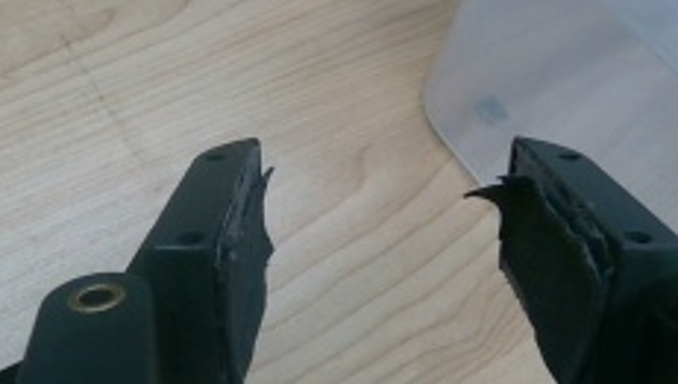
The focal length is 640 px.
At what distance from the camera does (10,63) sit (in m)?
0.219

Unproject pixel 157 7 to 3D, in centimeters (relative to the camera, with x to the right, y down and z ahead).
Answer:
(-7.0, -7.1, 24.4)

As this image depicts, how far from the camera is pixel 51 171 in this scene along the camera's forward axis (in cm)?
20.2

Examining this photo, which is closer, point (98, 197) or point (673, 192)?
point (673, 192)

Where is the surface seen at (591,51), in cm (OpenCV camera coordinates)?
(6.7, -3.8, 17.0)

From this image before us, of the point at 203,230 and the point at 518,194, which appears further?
the point at 518,194

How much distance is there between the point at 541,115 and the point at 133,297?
0.152m

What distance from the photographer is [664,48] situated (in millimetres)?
145

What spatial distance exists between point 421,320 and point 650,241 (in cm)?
12.7

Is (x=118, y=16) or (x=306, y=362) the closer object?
(x=306, y=362)

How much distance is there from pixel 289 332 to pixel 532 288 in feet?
0.345

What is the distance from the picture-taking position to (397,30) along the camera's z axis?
0.263 m

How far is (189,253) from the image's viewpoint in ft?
0.256

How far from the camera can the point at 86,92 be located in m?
0.219

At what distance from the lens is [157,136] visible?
216 millimetres

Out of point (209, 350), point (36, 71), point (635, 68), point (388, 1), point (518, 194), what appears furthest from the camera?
point (388, 1)

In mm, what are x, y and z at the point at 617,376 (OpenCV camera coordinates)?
(36, 24, 82)

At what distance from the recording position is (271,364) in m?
0.184

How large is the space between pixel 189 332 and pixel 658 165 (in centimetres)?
13.7

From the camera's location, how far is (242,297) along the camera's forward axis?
8.8 cm

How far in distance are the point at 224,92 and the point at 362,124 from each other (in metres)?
0.051

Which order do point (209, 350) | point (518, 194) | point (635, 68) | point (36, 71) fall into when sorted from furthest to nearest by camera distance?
point (36, 71) → point (635, 68) → point (518, 194) → point (209, 350)

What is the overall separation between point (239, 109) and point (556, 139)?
0.108m
